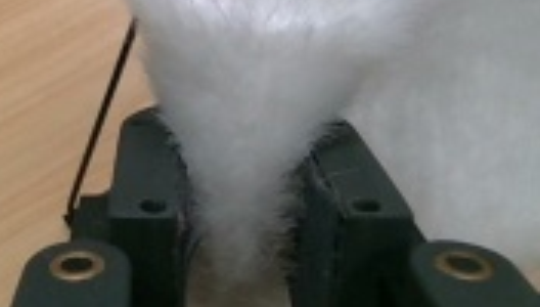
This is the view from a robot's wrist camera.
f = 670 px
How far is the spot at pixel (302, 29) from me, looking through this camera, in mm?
Looks like 83 mm.
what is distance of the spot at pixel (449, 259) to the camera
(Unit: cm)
Close to 6.9 cm.
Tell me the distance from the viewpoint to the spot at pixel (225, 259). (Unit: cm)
Somewhere near 9.7 cm.
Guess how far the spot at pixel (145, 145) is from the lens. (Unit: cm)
9.1 cm or so.
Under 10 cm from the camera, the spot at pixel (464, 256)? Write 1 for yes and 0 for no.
1
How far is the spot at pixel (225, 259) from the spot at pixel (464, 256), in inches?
Around 1.5 in.
